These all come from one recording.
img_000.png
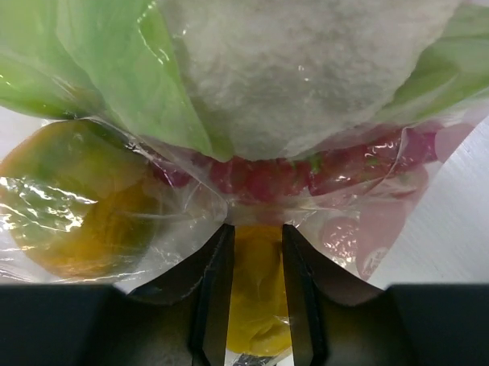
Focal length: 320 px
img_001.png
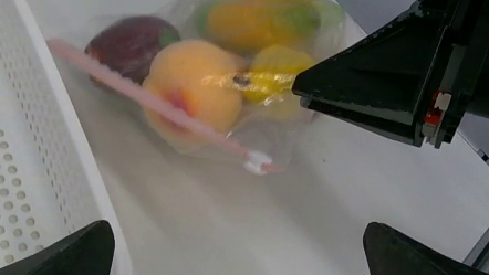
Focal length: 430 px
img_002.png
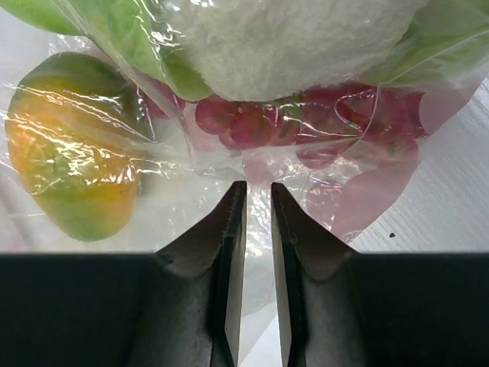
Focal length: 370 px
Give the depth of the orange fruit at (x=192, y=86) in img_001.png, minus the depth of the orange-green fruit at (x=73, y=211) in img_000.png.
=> 20.0cm
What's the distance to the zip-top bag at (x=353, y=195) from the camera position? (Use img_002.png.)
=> 18.1cm
